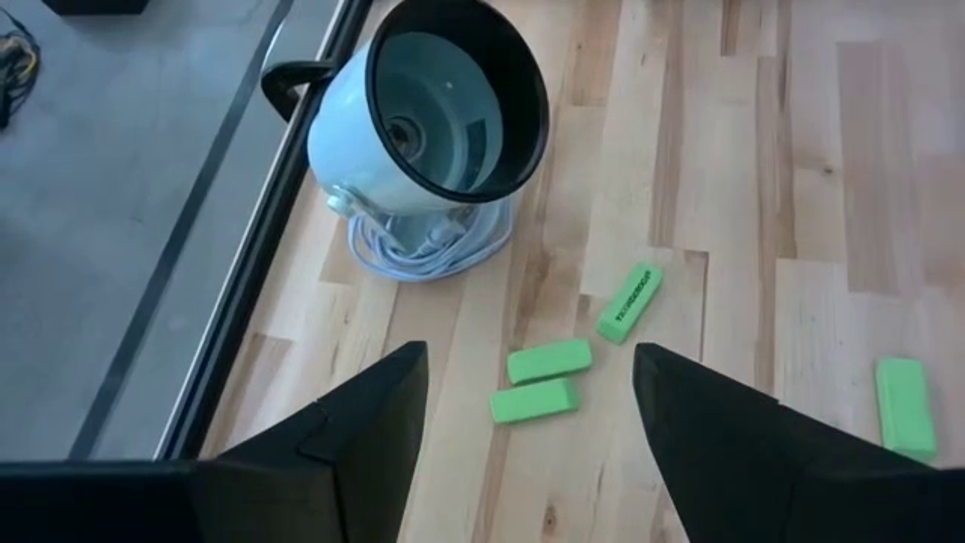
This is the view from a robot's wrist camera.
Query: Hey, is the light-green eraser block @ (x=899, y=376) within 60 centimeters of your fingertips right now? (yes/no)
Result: Yes
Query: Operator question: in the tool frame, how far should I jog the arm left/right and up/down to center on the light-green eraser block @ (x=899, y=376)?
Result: Right: 23.8 centimeters, then down: 10.1 centimeters
